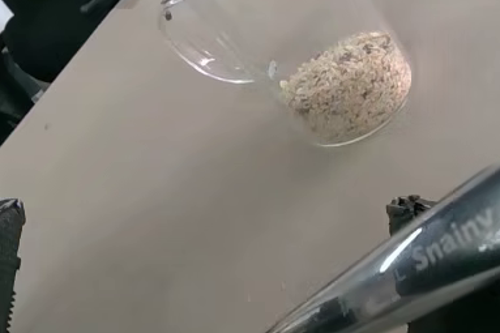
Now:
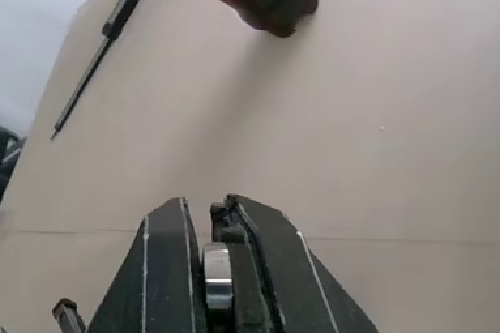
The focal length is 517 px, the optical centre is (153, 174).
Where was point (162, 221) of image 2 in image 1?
on the gripper
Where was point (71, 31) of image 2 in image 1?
out of view
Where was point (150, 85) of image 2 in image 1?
out of view
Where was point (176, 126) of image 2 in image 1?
out of view
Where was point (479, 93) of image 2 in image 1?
out of view
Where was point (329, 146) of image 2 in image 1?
out of view
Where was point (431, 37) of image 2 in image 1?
out of view
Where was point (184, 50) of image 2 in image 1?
out of view
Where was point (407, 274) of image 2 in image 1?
out of view
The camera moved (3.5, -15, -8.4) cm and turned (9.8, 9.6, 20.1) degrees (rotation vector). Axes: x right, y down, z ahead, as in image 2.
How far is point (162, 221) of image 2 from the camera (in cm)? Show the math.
Same point in image 1: it moves with the camera, so can't triangulate
Depth by eye ~ 8.3 cm
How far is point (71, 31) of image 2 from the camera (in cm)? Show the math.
Same point in image 1: out of view, so can't triangulate
Depth by eye ~ 81.0 cm
